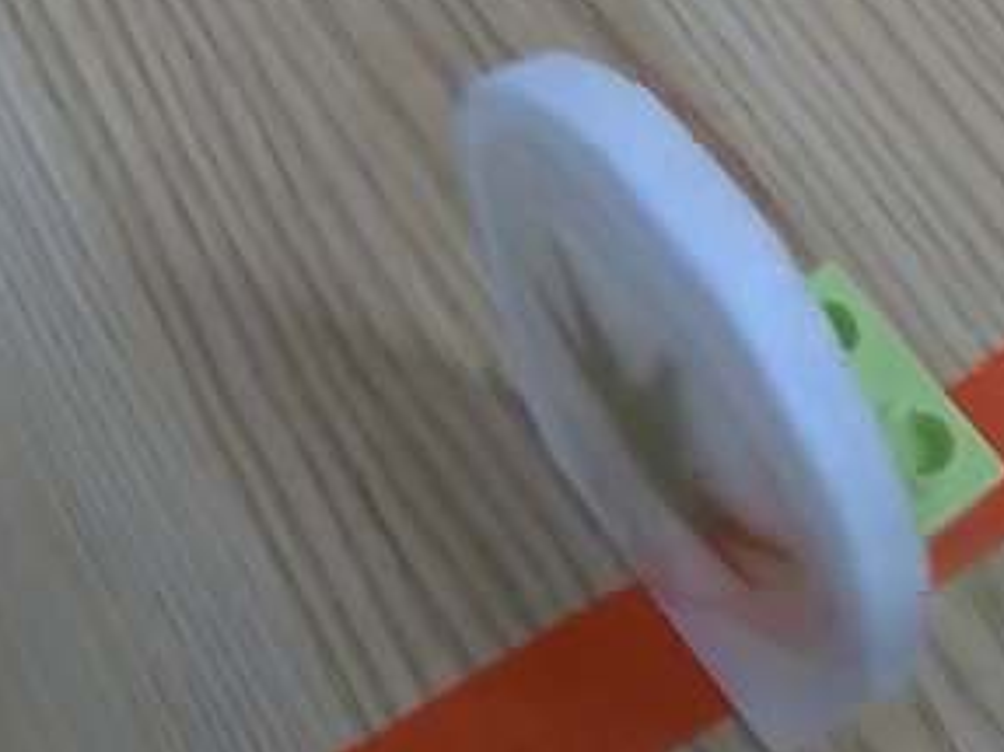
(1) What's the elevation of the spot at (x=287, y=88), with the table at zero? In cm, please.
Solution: 0.0 centimetres
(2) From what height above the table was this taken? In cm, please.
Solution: 17.2 centimetres
